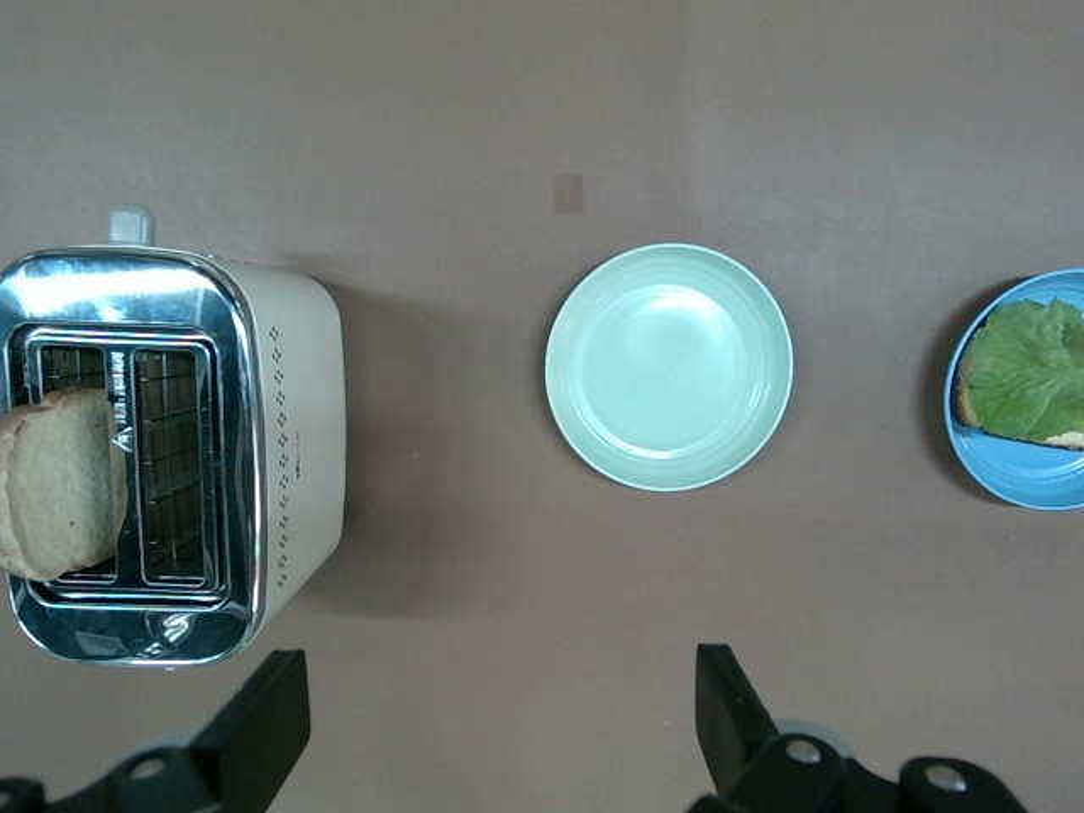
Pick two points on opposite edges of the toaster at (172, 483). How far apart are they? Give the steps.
Real span ≈ 24.9 cm
Opposite edges: (172, 249), (172, 666)
Span in pixels = 666 - 249 = 417 px
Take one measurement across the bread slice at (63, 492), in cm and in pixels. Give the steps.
Real span ≈ 10.2 cm
Opposite edges: (63, 390), (63, 573)
Span in pixels = 573 - 390 = 183 px
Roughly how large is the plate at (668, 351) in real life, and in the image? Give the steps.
Real span ≈ 20.0 cm
Opposite edges: (669, 244), (669, 490)
Span in pixels = 490 - 244 = 246 px
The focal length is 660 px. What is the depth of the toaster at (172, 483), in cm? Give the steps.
Depth = focal length * real span / span in pixels = 660 * 24.9 / 417 = 39.4 cm
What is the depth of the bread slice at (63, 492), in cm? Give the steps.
Depth = focal length * real span / span in pixels = 660 * 10.2 / 183 = 36.8 cm
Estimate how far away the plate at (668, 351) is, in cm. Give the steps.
Depth = focal length * real span / span in pixels = 660 * 20.0 / 246 = 53.7 cm
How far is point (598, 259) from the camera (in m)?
0.538
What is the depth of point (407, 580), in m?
0.574
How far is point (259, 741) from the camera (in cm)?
12.5
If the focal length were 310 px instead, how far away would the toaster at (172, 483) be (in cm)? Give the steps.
Depth = focal length * real span / span in pixels = 310 * 24.9 / 417 = 18.5 cm
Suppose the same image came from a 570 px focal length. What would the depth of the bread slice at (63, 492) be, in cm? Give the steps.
Depth = focal length * real span / span in pixels = 570 * 10.2 / 183 = 31.8 cm
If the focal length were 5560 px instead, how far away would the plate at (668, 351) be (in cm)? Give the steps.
Depth = focal length * real span / span in pixels = 5560 * 20.0 / 246 = 452.0 cm
